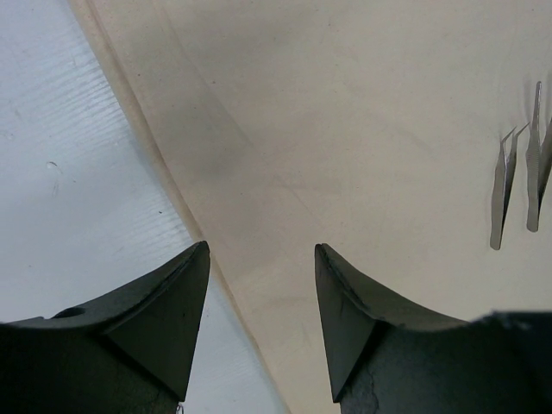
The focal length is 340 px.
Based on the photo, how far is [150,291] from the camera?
0.089m

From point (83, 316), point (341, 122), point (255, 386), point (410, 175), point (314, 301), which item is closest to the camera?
point (83, 316)

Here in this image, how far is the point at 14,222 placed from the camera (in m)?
0.212

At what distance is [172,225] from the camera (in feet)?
0.773

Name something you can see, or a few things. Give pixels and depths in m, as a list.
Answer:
- tabletop (78, 172): 0.209 m

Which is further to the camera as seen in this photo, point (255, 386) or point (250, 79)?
point (255, 386)

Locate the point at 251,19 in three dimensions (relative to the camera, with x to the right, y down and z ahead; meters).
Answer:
(-0.013, -0.112, 0.198)

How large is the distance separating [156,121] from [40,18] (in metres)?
0.075

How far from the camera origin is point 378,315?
7.2 centimetres

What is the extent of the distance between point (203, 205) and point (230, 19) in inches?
4.58

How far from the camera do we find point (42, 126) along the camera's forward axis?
0.196 metres

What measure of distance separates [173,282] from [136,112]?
0.468ft

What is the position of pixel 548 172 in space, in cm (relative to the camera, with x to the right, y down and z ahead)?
(23.9, -3.4, 29.2)

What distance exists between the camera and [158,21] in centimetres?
18.8

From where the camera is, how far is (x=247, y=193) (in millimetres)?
237

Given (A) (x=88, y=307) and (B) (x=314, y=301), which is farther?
(B) (x=314, y=301)

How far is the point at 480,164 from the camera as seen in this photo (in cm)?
27.3

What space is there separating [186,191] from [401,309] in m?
0.177
